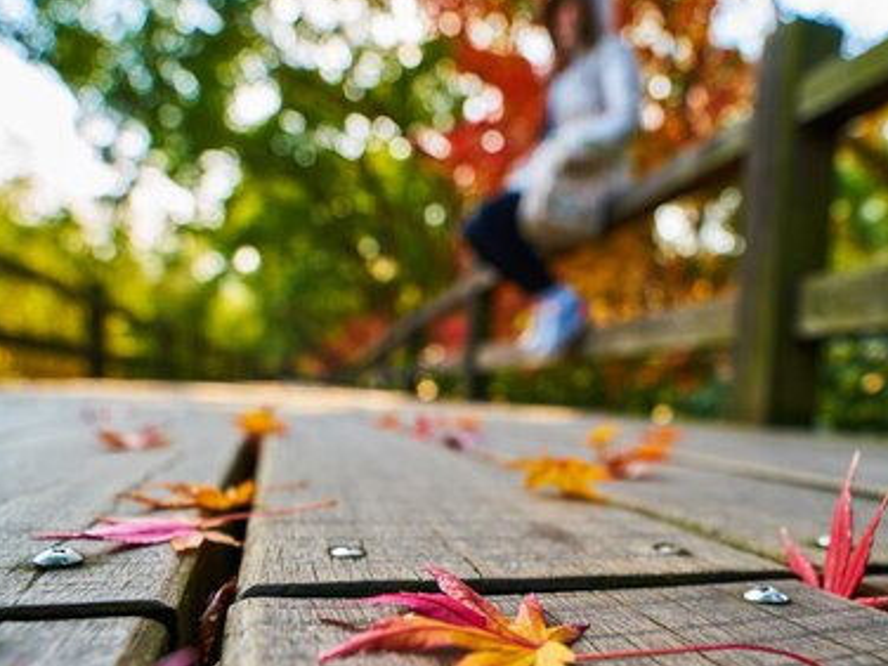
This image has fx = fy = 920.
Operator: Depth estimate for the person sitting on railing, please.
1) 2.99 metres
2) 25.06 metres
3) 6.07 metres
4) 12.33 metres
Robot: 1
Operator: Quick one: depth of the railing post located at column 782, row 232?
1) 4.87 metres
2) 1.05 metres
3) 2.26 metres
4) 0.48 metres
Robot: 3
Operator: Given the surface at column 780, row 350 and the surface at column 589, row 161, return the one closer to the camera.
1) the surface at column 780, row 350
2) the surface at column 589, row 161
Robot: 1
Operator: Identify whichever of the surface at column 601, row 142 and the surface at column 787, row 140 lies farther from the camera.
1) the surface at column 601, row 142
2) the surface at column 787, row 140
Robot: 1
